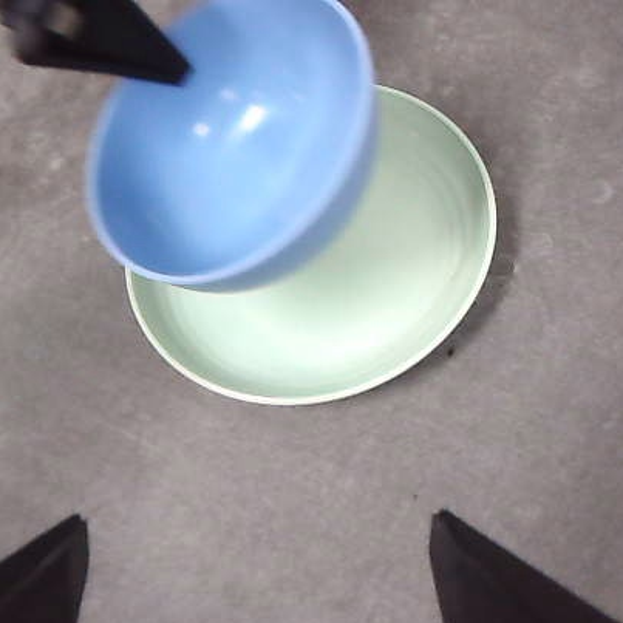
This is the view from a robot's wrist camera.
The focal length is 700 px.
Prompt: If the end effector wanted to touch the blue bowl at (x=231, y=173), how should it shift along each of its own axes?
Response: left 1.4 centimetres, up 3.7 centimetres, forward 25.6 centimetres

Prompt: Relative to my fingertips, how far to the side is the green plate at (x=326, y=333)?
Response: right 3.7 centimetres

Prompt: How far is the green plate at (x=326, y=333) beyond where the jaws currently end, along the gripper axis?
Response: 25.0 centimetres

